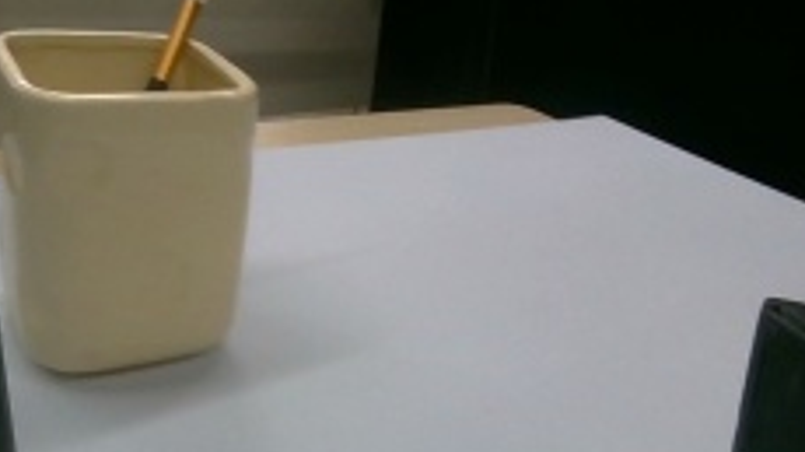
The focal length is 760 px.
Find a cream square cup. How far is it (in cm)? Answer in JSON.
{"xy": [120, 155], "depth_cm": 24.1}
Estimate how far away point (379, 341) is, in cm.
33.6
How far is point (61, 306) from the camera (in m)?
0.262
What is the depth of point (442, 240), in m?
0.433
